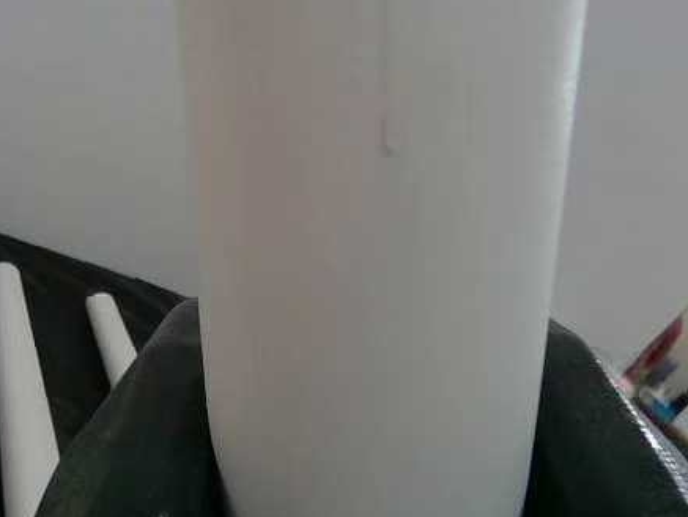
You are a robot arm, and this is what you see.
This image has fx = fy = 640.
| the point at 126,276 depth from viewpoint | 0.66m |
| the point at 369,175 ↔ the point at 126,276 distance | 0.64m |
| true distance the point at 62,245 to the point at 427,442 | 0.59m |
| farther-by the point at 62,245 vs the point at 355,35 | 0.52m |
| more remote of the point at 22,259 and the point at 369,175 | The point at 22,259 |
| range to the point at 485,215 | 0.06m |
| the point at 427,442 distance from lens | 0.06m |
